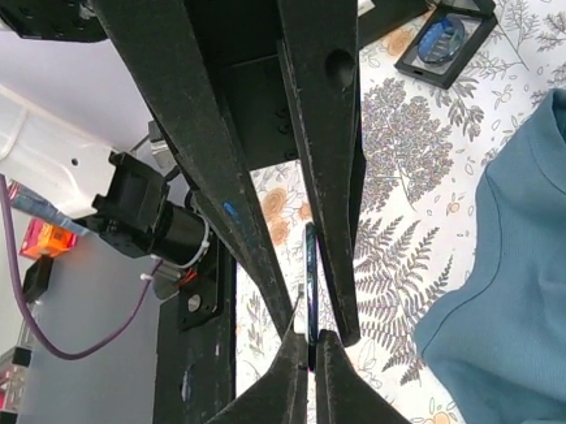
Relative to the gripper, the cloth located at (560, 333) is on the right.
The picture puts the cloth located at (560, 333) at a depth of 26.7 cm.
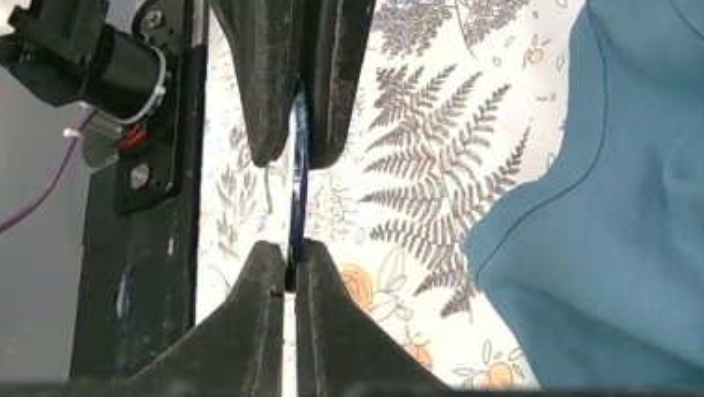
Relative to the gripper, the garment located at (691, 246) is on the right.
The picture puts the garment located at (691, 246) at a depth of 25.5 cm.
